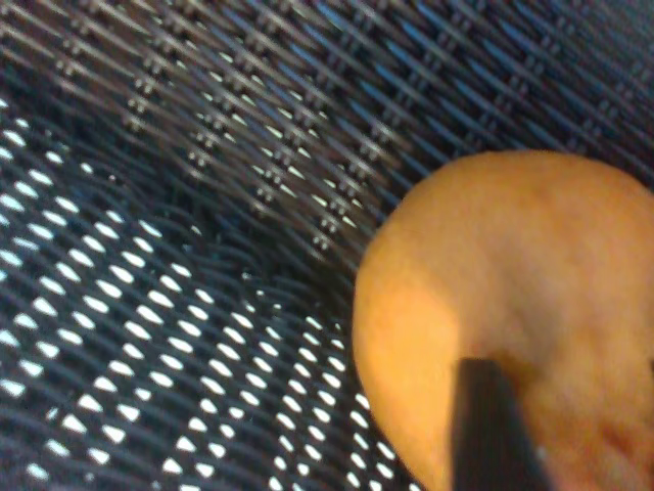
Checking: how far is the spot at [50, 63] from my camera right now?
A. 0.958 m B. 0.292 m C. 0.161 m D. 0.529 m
C
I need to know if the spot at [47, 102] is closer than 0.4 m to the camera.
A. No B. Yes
B
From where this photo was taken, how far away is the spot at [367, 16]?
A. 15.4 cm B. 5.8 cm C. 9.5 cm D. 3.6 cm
A
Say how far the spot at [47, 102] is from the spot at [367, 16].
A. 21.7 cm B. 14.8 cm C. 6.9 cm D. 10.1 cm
D
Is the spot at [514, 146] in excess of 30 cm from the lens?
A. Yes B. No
B
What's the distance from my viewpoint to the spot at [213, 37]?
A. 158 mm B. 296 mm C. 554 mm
A
